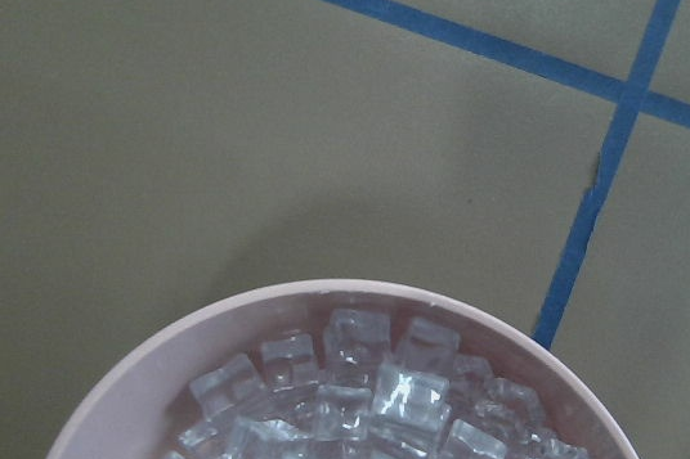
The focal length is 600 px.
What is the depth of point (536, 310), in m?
0.274
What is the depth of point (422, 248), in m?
0.274
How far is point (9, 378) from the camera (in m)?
0.282
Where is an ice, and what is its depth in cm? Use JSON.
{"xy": [428, 346], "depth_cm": 21.8}
